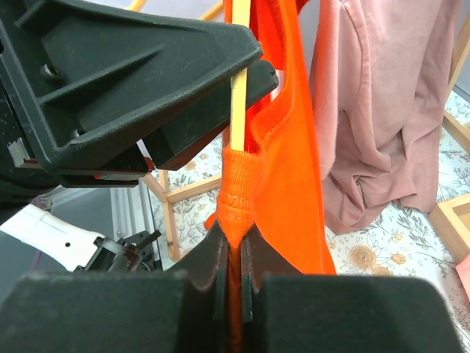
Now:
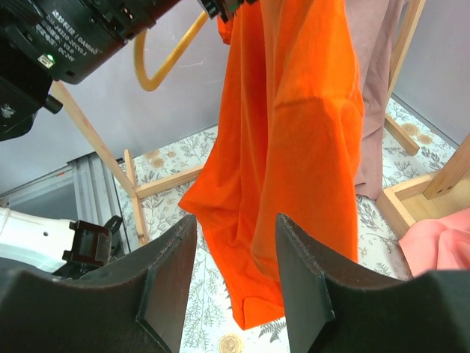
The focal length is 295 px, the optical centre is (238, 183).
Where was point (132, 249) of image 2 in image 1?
[162, 256]
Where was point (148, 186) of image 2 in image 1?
[179, 191]
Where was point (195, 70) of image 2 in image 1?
hidden
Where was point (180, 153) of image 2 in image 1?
[213, 155]
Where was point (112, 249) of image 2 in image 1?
[143, 255]
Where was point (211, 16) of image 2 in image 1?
moved
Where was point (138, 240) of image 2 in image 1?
[167, 247]
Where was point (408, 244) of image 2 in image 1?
[466, 271]
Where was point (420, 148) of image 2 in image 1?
out of view
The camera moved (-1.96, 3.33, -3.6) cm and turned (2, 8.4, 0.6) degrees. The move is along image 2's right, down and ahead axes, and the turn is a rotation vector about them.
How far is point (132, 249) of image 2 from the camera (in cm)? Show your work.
Match in image 1: (162, 256)
Lens distortion: small
Without the rotation = (162, 256) rotated by (-2, -8.4, -0.6) degrees = (114, 272)
Shift in y = 272 - 249 = 23 px
Pixels from centre = 272 - 183 = 89 px
Depth = (focal length * move down - pixels from centre * move ahead) / shift = (295 * 3.33 - 89 * (-3.6)) / 23 = (982.35 - (-320.4)) / 23 = 1302.75 / 23 = 56.6 cm
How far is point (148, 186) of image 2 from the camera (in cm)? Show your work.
Match in image 1: (179, 191)
Lens distortion: small
Without the rotation = (179, 191) rotated by (-2, -8.4, -0.6) degrees = (132, 203)
Shift in y = 203 - 186 = 17 px
Pixels from centre = 203 - 183 = 20 px
Depth = (focal length * move down - pixels from centre * move ahead) / shift = (295 * 3.33 - 20 * (-3.6)) / 17 = (982.35 - (-72)) / 17 = 1054.35 / 17 = 62.0 cm
